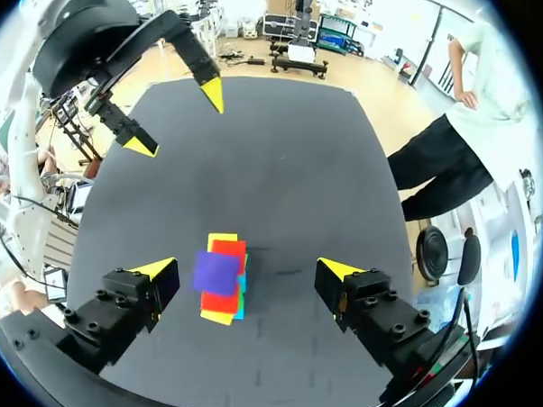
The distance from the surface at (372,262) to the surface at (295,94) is 44.6 centimetres.
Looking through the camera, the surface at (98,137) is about 117.3 centimetres away.
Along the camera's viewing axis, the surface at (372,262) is 28.9 centimetres out.
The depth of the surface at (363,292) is 7.0 centimetres.
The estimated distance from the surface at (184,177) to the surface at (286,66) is 206.6 centimetres.
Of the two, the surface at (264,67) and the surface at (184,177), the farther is the surface at (264,67).
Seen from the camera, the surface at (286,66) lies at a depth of 171.7 centimetres.
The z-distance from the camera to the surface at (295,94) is 45.9 centimetres.
